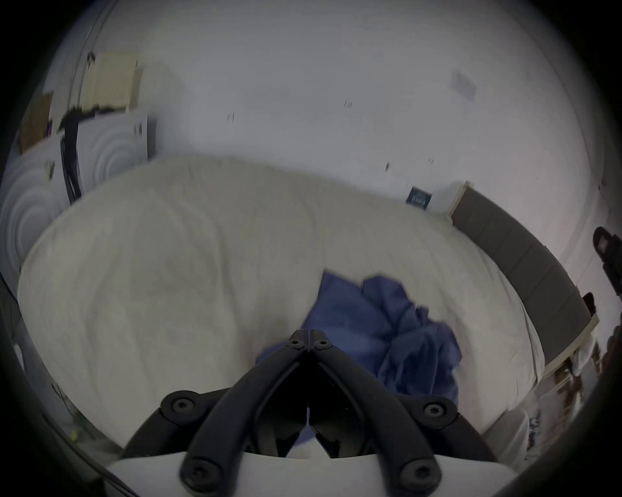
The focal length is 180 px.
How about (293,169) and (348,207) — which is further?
(293,169)

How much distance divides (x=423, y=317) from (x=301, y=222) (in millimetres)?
387

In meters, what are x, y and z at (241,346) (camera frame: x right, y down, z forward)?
(-0.097, 0.136, 0.224)

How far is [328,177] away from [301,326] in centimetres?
96.2

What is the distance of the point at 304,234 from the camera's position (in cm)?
47.1

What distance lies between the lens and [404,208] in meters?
0.924

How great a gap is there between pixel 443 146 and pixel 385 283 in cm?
110.8

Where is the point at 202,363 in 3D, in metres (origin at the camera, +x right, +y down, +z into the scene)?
(-0.143, 0.151, 0.187)

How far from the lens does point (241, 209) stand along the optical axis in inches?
19.18

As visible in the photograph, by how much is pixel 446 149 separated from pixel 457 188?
0.308 metres

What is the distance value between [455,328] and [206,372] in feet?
1.691

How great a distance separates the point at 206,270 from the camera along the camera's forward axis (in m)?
0.303

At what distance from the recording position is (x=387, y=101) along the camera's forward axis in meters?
0.748

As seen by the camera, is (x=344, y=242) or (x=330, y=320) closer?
(x=330, y=320)

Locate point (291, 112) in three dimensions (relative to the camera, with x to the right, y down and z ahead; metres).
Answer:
(-0.107, -0.750, 0.824)

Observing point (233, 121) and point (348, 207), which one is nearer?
point (348, 207)

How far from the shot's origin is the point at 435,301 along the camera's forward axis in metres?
0.392

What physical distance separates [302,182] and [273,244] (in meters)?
0.509

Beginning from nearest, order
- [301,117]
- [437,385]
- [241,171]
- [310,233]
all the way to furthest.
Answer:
[437,385] → [310,233] → [241,171] → [301,117]

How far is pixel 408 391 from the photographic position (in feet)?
0.609

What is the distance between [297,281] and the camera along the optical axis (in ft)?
1.128

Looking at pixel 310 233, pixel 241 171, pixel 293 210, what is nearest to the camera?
pixel 310 233

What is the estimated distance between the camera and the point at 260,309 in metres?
0.278
